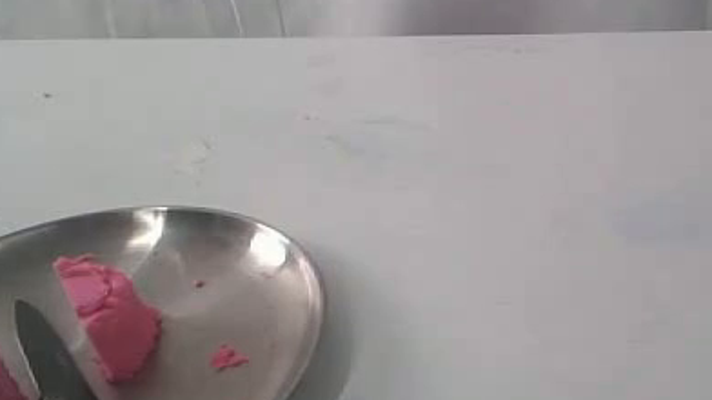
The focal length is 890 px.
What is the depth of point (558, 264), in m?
0.476
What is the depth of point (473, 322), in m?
0.441
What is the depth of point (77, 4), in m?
0.944
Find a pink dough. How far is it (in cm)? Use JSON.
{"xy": [122, 326], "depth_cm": 43.5}
